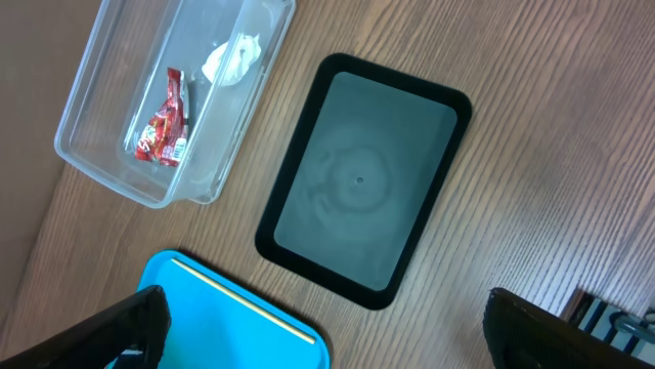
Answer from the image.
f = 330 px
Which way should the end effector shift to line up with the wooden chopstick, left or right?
Left.
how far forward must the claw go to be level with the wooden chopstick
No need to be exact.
26 cm.
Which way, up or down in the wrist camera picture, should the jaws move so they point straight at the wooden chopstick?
Down.
